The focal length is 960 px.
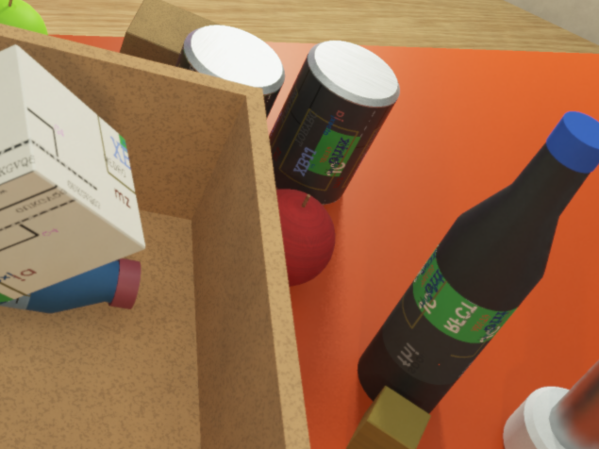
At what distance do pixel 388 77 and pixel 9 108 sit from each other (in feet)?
1.25

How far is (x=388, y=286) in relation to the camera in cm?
72.2

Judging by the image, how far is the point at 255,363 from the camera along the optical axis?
1.625 ft

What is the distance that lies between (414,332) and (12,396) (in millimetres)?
240

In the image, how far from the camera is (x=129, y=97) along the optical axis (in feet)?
1.98

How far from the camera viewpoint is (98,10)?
85.09 inches

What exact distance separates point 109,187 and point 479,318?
243 mm

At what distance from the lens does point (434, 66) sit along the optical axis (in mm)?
984

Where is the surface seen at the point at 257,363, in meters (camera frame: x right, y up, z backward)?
(-0.022, -0.071, -0.492)

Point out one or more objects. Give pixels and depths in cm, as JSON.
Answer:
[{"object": "block", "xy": [389, 432], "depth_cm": 57.9}, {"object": "bottle", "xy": [481, 271], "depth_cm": 54.8}, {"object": "can", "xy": [331, 119], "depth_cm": 69.2}]

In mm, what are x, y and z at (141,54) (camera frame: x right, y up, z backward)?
(-123, 132, -739)

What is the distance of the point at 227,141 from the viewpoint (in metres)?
0.63

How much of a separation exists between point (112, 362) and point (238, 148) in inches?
6.02

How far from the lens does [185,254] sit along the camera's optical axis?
66.0cm

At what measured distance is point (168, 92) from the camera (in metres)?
0.60
